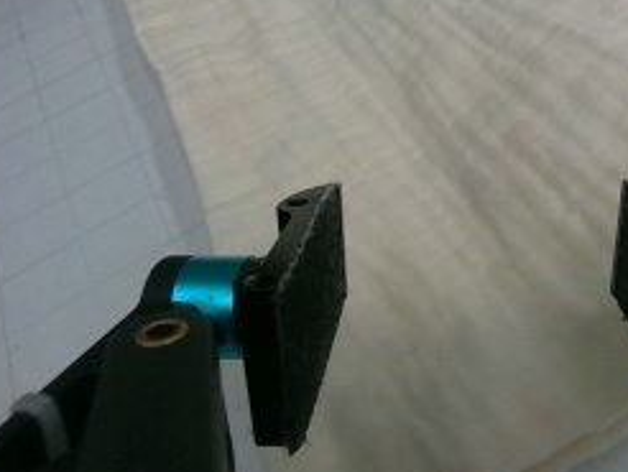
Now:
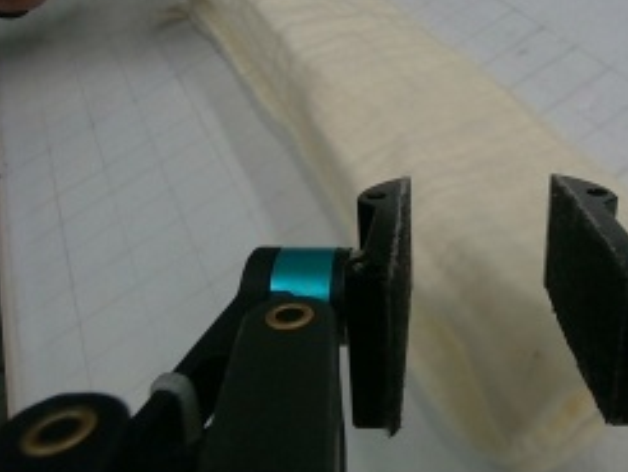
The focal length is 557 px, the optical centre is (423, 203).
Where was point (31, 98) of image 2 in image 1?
out of view
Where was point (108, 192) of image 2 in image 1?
[41, 120]
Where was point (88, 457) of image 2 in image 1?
on the gripper
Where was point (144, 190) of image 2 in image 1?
[87, 119]
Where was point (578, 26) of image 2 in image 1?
out of view
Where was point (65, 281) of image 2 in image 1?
out of view
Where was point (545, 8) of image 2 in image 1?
out of view
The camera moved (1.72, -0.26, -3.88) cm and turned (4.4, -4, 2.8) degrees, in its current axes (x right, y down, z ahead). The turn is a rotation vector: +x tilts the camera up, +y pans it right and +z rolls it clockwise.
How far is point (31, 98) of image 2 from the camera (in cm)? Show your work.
In image 1: out of view, so can't triangulate
Depth ≈ 30.8 cm
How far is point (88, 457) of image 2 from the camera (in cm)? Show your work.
In image 1: it moves with the camera, so can't triangulate
Depth ≈ 4.9 cm
